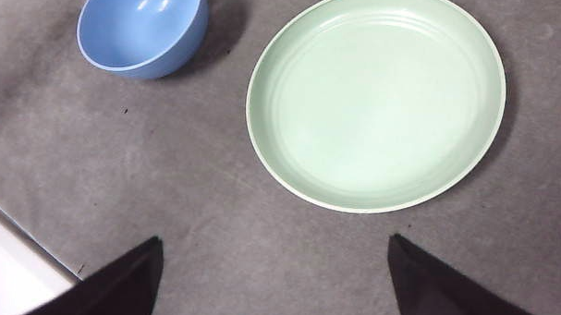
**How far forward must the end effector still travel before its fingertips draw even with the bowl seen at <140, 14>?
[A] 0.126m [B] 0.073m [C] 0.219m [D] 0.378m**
D

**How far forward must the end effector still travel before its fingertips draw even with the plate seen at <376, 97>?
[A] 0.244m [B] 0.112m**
A

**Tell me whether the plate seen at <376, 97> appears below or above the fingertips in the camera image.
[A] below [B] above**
B

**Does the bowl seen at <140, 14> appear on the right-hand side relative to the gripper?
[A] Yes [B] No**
B

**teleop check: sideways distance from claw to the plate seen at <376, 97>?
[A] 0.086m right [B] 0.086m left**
A

